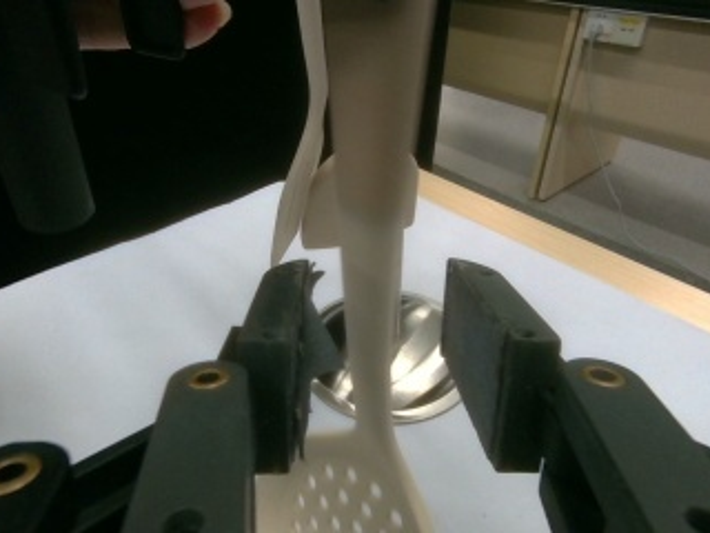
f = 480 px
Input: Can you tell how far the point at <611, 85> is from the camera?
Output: 60.4 inches or so.
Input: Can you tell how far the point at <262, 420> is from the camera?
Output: 2.9 inches or so.
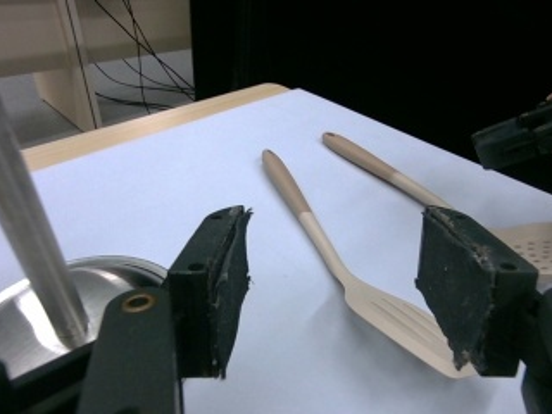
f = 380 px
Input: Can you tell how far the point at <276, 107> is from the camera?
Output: 22.3 inches or so.
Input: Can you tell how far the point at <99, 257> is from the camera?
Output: 11.5 inches or so.
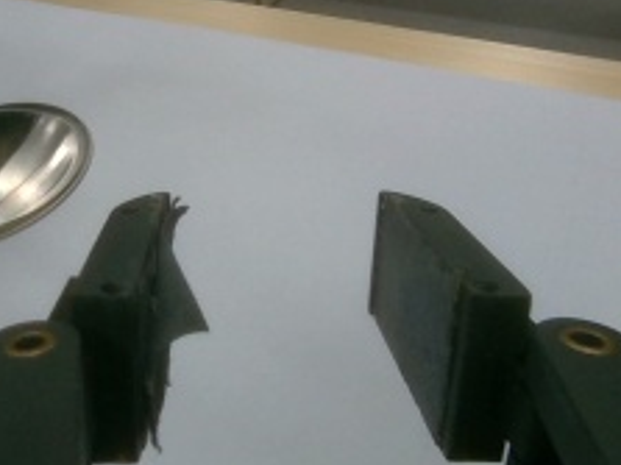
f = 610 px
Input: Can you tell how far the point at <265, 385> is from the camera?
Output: 10.5 inches or so.
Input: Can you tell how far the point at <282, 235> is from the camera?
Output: 12.8 inches or so.
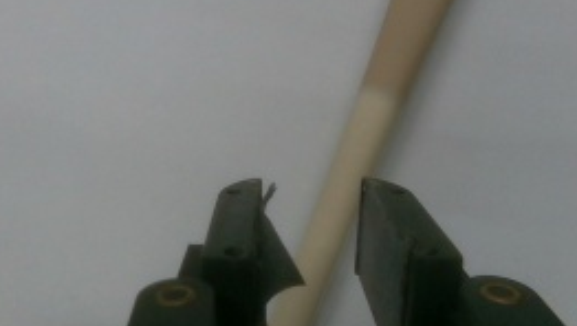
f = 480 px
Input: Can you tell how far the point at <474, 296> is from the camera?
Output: 2.9 inches or so.
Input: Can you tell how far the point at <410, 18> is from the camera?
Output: 7.1 inches or so.
